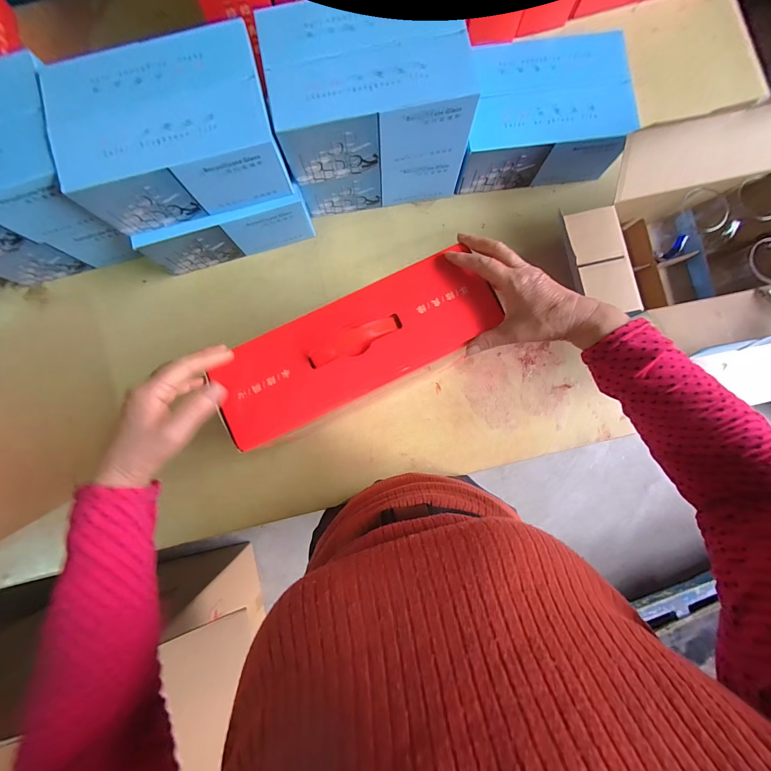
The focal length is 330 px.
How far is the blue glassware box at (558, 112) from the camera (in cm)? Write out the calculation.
Edges: (472, 123), (639, 123)
Actual span ≈ 32.0 cm
Apparent span = 639 − 472 = 167 px
Depth = focal length × actual span / apparent span = 330 × 32.0 / 167 = 63.2 cm
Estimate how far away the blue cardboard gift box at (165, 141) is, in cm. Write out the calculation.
Edges: (53, 161), (265, 104)
Actual span ≈ 33.6 cm
Apparent span = √((265 − 53)² + (161 − 104)²) = 220 px
Depth = focal length × actual span / apparent span = 330 × 33.6 / 220 = 50.4 cm
